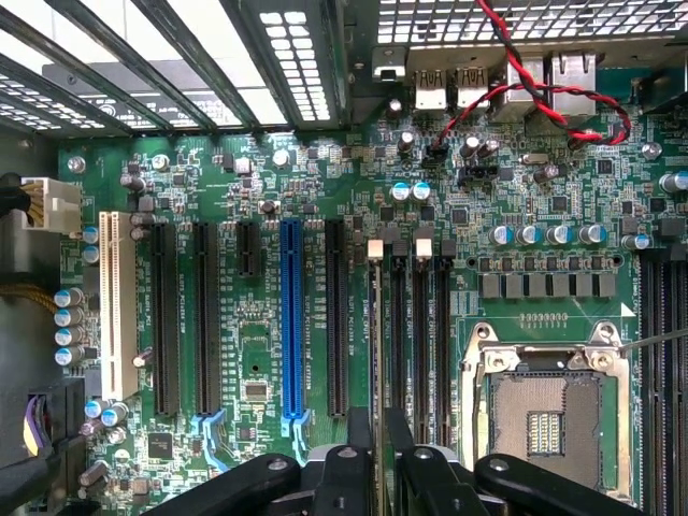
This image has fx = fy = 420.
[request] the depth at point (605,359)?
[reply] 189 millimeters, roughly.
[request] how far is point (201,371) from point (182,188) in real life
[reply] About 88 millimeters apart.
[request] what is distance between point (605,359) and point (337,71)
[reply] Best guess: 168 millimeters.
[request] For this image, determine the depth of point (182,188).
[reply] The camera is 203 millimeters from point (182,188).
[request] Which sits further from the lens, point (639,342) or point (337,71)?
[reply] It's point (639,342).
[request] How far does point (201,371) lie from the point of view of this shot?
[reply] I'd say 199 millimeters.
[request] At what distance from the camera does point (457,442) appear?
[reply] That's 196 millimeters.
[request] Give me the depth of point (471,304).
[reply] About 196 millimeters from the camera.
